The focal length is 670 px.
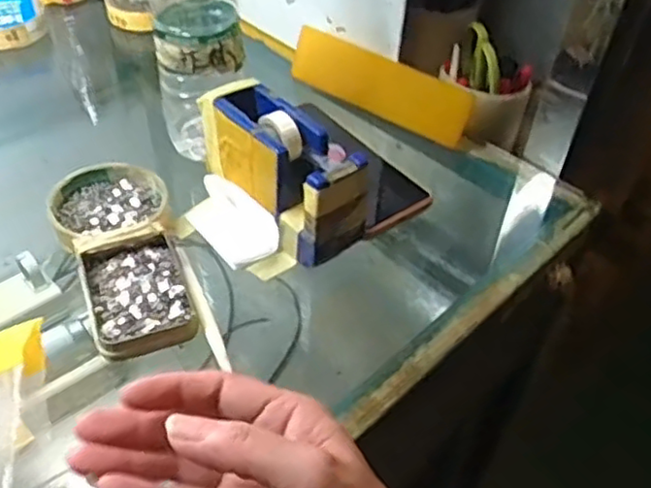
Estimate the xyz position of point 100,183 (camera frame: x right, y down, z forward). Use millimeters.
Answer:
(-172, -46, 515)

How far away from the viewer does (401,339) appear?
0.662m

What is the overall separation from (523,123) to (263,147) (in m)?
0.300

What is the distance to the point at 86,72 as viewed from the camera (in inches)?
33.13

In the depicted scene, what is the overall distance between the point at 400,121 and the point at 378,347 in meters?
0.217

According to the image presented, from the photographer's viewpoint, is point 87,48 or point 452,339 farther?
point 87,48

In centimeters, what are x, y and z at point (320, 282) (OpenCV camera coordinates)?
(-0.5, 4.0, 69.8)

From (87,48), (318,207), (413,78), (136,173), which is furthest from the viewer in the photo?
(87,48)

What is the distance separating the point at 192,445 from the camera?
10.04 inches

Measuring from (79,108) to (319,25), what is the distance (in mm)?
374

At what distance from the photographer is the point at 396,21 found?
1.933 feet

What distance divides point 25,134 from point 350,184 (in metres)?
0.576

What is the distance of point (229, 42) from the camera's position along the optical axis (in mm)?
500

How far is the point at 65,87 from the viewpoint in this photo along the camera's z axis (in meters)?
0.852

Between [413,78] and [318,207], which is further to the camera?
[413,78]

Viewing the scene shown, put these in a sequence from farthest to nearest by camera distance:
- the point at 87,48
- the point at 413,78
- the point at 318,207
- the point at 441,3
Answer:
the point at 87,48 → the point at 441,3 → the point at 413,78 → the point at 318,207

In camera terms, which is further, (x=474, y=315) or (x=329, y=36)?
(x=329, y=36)

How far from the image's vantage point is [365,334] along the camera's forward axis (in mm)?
665

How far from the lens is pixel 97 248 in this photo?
0.456 meters

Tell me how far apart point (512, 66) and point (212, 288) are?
1.163ft

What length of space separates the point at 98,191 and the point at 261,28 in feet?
1.004

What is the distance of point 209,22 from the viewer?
1.762 feet

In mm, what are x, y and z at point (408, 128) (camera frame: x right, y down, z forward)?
(75, -103, 603)
